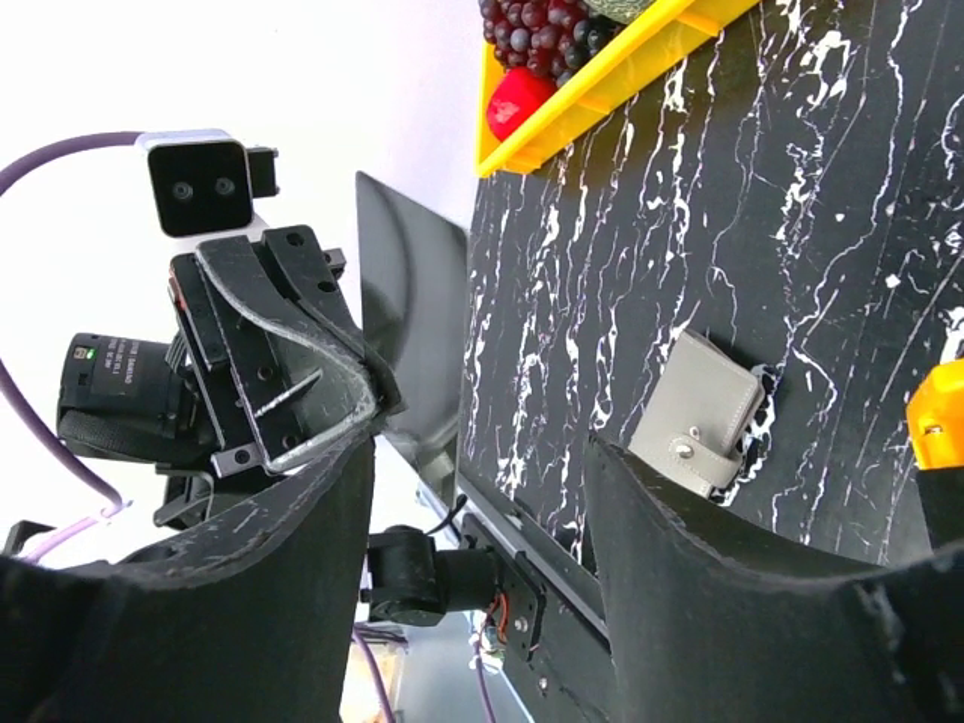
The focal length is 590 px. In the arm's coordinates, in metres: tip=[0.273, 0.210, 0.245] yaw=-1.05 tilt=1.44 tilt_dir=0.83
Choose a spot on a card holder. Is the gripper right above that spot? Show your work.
Card holder: at (704, 399)
Going straight down, the gripper lands at: (931, 486)
Error right in the image ≈ -0.134 m
Error up in the image ≈ 0.077 m
Image right, in the arm's axes = (cos(yaw), sin(yaw)) = (cos(-1.05), sin(-1.05)) = (0.498, -0.867)
Image up, in the arm's axes = (-sin(yaw), cos(yaw)) = (0.867, 0.498)
Move = error right × image right + error up × image up = -0.134 × (0.498, -0.867) + 0.077 × (0.867, 0.498) = (0.000, 0.155) m
Target = tip + move = (0.273, 0.210) + (0.000, 0.155) = (0.273, 0.365) m
Distance to move = √(0.000² + 0.155²) = 0.155 m
Lined up (within 0.02 m)? 0.155 ≥ 0.02, so no
